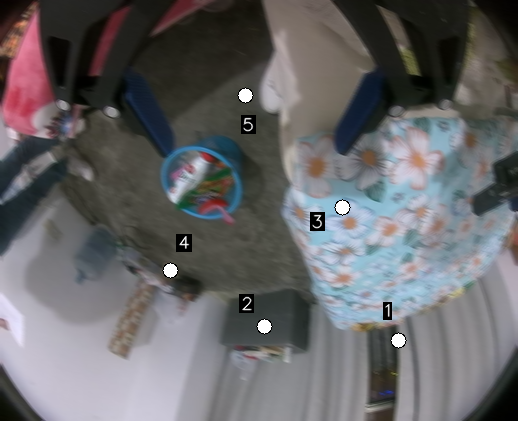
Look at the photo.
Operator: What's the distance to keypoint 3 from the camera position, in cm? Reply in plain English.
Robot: It's roughly 19.2 centimeters from the lens.
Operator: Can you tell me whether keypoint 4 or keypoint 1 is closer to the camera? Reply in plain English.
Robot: Keypoint 1, it seems.
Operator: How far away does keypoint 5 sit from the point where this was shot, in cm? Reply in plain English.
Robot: Keypoint 5 sits about 56.7 centimeters away.
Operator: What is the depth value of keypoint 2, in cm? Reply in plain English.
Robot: I'd estimate 110.5 centimeters.
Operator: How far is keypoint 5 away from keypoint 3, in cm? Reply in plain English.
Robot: 52.7 centimeters
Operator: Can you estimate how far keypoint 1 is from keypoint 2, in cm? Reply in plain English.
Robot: Approximately 88.0 centimeters.
